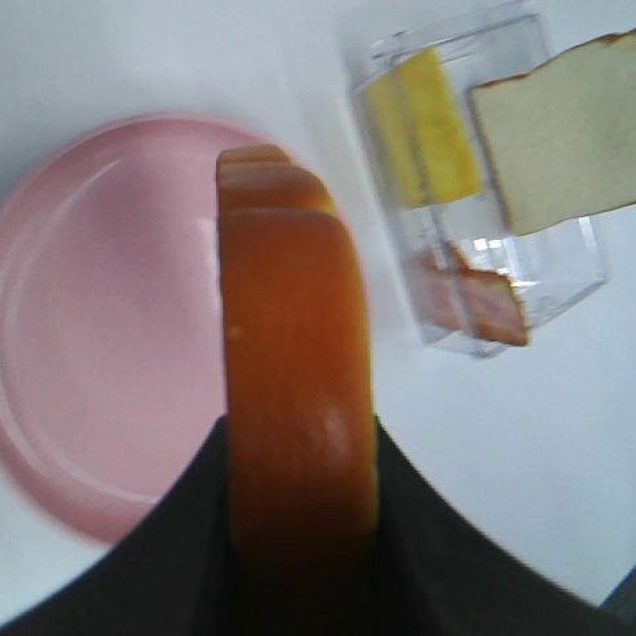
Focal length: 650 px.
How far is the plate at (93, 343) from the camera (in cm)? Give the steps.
Physical span: about 18.7 cm
Opposite edges: (70, 525), (126, 120)
Span in the image = sqrt((126 - 70)^2 + (525 - 120)^2) = 409 px
Depth = focal length * physical span / span in the image = 650 * 18.7 / 409 = 29.7 cm
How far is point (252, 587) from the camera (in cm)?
7.8
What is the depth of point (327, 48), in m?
0.401
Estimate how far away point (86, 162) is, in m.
0.311
